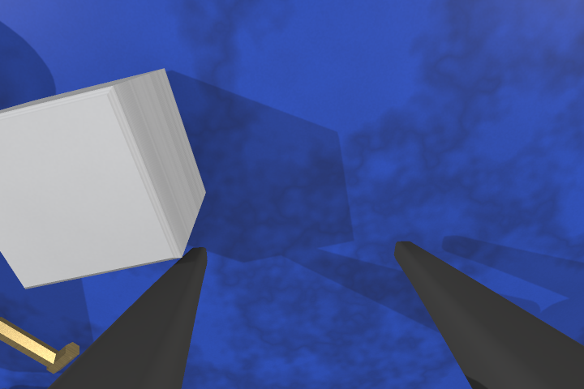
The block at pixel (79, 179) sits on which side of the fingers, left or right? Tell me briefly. left
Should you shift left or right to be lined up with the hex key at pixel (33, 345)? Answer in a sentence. For the hex key at pixel (33, 345), it's left.
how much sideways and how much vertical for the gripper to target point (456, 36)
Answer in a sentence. It needs 5 cm right and 7 cm up.
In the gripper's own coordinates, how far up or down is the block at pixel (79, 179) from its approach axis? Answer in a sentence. The block at pixel (79, 179) is 4 cm up.
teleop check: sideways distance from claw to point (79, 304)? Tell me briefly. About 10 cm left, I think.
